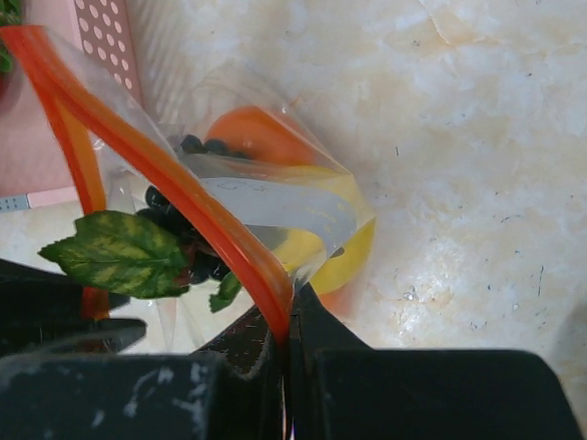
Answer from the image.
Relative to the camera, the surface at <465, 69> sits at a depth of 29.4 cm.
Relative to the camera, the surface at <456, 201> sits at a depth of 30.7 cm.
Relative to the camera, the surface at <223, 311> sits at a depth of 35.3 cm.
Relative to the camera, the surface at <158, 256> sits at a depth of 15.4 cm.
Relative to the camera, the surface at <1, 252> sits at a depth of 38.7 cm.
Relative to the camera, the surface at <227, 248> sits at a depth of 9.7 cm.
